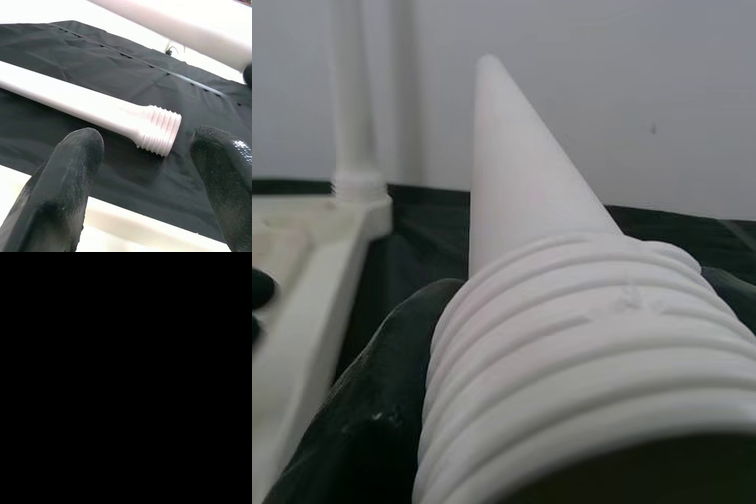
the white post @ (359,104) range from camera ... 43.4 centimeters.
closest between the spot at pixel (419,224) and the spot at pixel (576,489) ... The spot at pixel (576,489).
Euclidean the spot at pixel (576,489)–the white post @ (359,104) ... 43.9 centimeters.
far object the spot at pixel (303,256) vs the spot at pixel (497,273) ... The spot at pixel (303,256).
